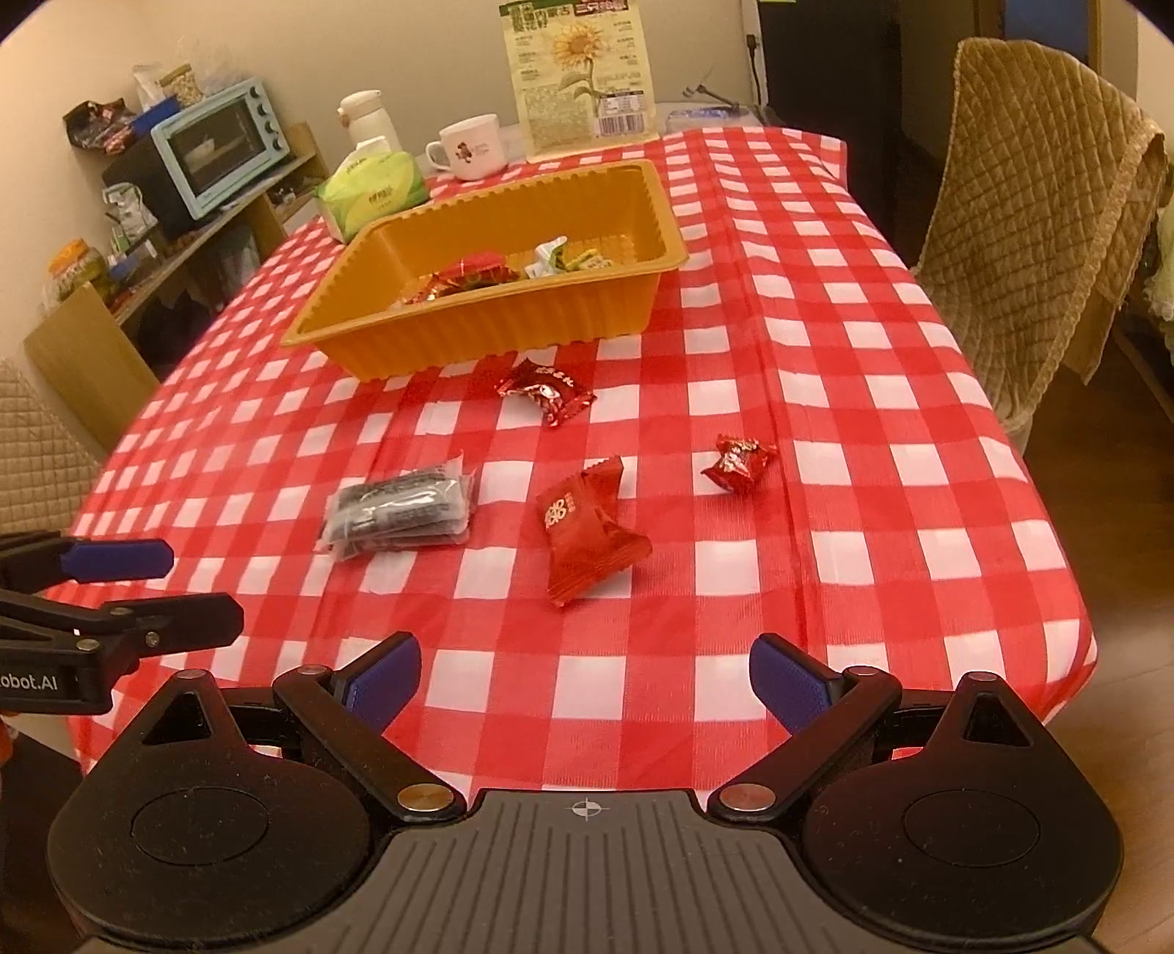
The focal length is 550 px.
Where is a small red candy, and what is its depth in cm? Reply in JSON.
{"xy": [737, 461], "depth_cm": 24.7}
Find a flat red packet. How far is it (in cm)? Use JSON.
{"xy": [587, 531], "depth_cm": 23.3}
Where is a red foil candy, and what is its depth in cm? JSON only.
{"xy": [551, 392], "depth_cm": 31.2}
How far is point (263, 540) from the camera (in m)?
0.31
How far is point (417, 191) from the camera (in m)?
0.63
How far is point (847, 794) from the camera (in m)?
0.05
